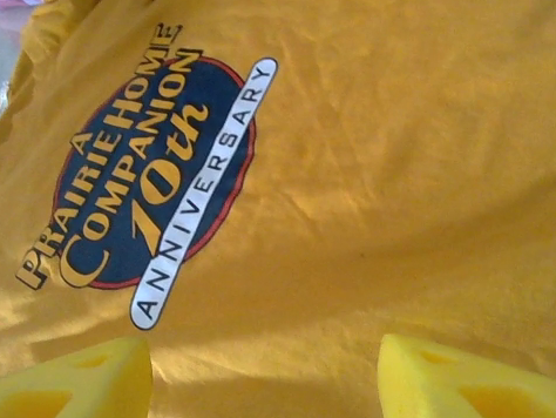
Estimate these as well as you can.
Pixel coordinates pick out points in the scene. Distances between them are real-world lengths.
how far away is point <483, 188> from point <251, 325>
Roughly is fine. Straight line: 11 centimeters.
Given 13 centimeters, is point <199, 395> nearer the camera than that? no
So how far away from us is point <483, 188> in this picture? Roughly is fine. It's about 18 centimeters away.
